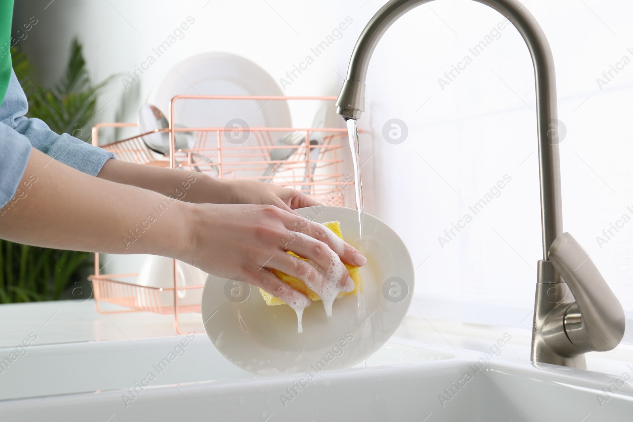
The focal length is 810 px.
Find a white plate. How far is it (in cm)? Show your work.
Pixel: (321, 333)
Opposite edges: (217, 349), (413, 269)
Size in pixels = √((413 - 217)² + (349 - 269)²) = 212 px
Real size ≈ 20.6 cm
Depth = focal length · real size / size in pixels = 810 · 20.6 / 212 = 78.7 cm
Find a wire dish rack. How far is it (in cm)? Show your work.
Pixel: (223, 163)
Opposite edges: (91, 281), (335, 99)
Size in pixels = √((335 - 91)² + (281 - 99)²) = 304 px
Real size ≈ 44.2 cm
Depth = focal length · real size / size in pixels = 810 · 44.2 / 304 = 117.8 cm
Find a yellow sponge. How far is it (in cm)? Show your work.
Pixel: (302, 284)
Opposite edges: (264, 300), (357, 267)
Size in pixels = √((357 - 264)² + (300 - 267)²) = 99 px
Real size ≈ 9.2 cm
Depth = focal length · real size / size in pixels = 810 · 9.2 / 99 = 75.3 cm
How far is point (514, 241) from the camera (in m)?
0.89
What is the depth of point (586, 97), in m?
0.80
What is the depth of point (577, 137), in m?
0.81
